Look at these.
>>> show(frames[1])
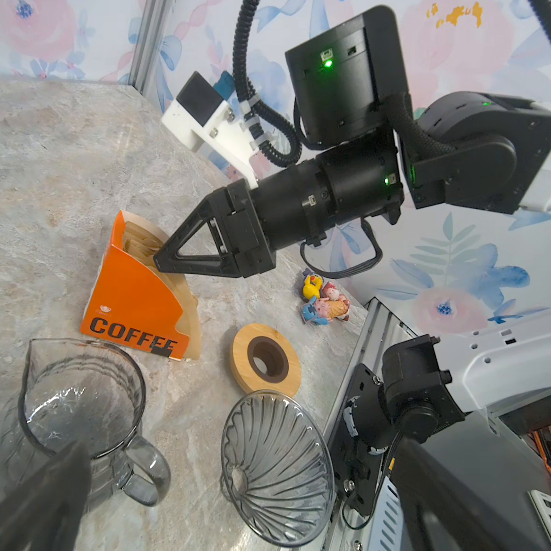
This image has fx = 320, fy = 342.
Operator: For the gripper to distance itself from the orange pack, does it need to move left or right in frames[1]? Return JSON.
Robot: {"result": "right"}
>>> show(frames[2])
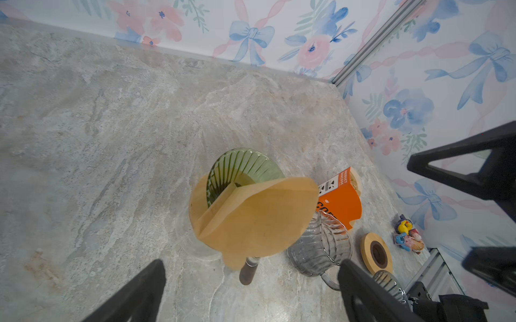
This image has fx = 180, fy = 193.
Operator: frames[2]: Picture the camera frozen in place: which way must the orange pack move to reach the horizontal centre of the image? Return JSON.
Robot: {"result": "left"}
